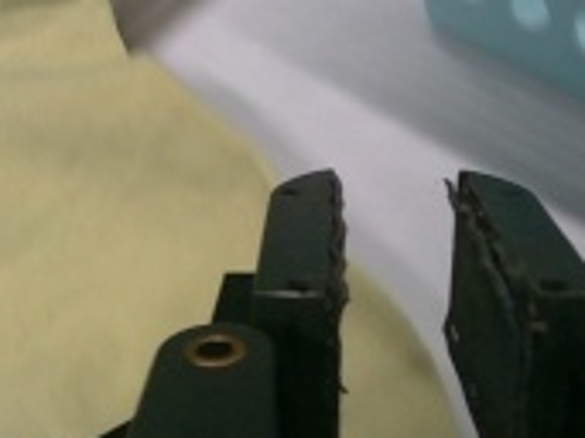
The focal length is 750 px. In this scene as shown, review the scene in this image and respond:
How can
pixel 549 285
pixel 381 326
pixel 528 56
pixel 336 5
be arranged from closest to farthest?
pixel 549 285
pixel 381 326
pixel 528 56
pixel 336 5

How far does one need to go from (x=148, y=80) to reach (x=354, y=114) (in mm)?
48

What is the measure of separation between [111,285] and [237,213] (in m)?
0.029

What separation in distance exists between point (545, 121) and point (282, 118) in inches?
2.33

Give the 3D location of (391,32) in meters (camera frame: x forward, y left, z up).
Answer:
(0.180, -0.024, 0.046)

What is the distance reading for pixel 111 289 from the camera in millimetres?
154

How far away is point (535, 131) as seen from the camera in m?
0.159

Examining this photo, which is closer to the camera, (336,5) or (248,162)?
(248,162)

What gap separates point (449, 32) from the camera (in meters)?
0.176

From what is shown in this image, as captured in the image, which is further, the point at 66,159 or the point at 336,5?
the point at 336,5

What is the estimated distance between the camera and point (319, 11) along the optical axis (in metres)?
0.187

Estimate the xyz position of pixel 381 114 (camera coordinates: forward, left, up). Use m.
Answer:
(0.168, -0.020, 0.024)

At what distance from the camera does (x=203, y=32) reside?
18.9 centimetres

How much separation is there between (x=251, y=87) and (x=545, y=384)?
0.123 meters

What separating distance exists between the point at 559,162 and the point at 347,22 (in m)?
0.064

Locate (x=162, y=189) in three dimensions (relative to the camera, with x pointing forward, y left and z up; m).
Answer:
(0.161, 0.028, 0.006)

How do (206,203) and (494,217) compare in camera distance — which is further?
(206,203)

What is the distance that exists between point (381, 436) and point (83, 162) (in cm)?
8.6

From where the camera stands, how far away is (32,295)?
0.155m

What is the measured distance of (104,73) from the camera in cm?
17.4

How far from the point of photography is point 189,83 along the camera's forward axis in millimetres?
181

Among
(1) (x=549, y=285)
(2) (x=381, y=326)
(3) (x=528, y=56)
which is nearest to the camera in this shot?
(1) (x=549, y=285)

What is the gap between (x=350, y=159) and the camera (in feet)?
0.536
